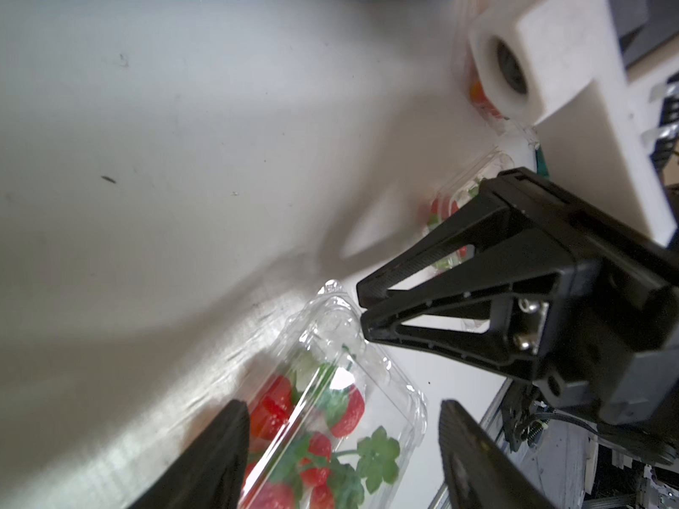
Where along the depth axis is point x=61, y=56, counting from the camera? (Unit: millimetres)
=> About 85 millimetres
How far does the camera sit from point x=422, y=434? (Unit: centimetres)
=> About 22 centimetres
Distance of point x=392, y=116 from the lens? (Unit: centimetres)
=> About 18 centimetres
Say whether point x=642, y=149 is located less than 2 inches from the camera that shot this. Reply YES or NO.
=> NO
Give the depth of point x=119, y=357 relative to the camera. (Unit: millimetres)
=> About 100 millimetres
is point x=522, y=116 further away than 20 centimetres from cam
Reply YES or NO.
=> NO
